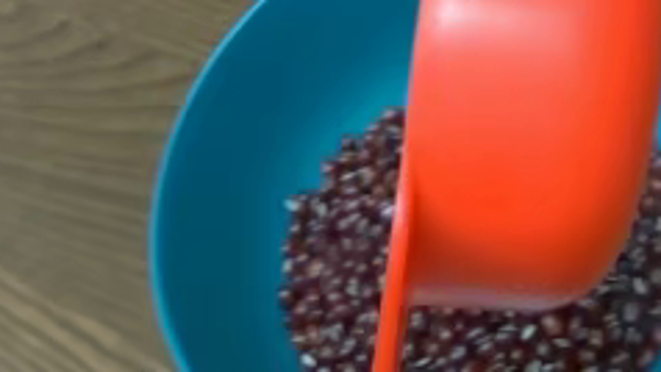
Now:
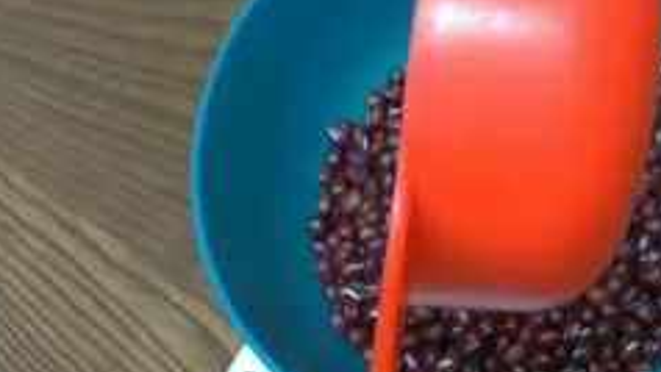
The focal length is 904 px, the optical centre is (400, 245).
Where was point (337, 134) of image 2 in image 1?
[295, 205]
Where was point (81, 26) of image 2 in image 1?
[58, 127]
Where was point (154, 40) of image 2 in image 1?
[126, 132]
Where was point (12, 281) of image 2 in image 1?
out of view
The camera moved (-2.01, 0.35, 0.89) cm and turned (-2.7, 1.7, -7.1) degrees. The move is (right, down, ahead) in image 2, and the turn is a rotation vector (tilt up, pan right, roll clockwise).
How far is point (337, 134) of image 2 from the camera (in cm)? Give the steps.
Same point in image 1: (295, 205)
Lens distortion: small
Without the rotation = (295, 205) rotated by (2.7, -1.7, 7.1) degrees = (276, 148)
Disparity in x = 276 - 337 = -61 px
Pixels from centre = 276 - 400 = -124 px
Depth = (focal length * move right - pixels from centre * move ahead) / disparity = (904 * (-2.01) - (-124) * 0.89) / (-61) = (-1817.04 - (-110.36)) / (-61) = -1706.68 / (-61) = 28.0 cm
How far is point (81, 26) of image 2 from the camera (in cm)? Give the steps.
Same point in image 1: (58, 127)
Lens distortion: small
Without the rotation = (58, 127) rotated by (2.7, -1.7, 7.1) degrees = (44, 38)
Disparity in x = 44 - 81 = -37 px
Pixels from centre = 44 - 400 = -356 px
Depth = (focal length * move right - pixels from centre * move ahead) / disparity = (904 * (-2.01) - (-356) * 0.89) / (-37) = (-1817.04 - (-316.84)) / (-37) = -1500.2 / (-37) = 40.5 cm
